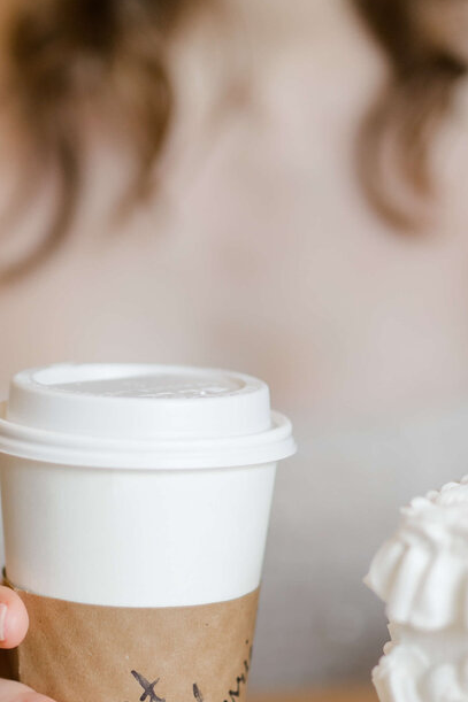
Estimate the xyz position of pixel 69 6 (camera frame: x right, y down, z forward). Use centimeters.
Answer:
(-16, -34, 120)

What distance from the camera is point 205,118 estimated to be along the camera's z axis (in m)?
1.24

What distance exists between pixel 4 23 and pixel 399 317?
1.66 ft

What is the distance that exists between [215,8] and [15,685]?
909 millimetres

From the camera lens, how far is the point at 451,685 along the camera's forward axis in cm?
39

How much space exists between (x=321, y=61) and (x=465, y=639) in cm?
96

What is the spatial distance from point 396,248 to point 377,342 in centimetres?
10

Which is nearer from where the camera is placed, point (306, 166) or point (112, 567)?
point (112, 567)

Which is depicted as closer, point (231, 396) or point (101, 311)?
point (231, 396)

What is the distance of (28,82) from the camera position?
47.3 inches

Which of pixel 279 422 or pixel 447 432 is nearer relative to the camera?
pixel 279 422

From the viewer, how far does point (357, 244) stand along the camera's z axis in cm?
120

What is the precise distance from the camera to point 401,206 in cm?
122

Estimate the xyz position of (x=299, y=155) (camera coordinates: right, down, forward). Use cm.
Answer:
(7, -20, 123)

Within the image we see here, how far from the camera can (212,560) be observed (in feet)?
1.45

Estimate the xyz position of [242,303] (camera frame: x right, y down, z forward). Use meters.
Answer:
(0.01, -0.04, 1.16)

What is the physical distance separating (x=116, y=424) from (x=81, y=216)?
0.80 metres

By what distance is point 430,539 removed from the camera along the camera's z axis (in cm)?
40

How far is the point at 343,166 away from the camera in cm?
124

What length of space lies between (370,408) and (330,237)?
18 centimetres

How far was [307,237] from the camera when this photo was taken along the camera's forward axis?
1.20 meters
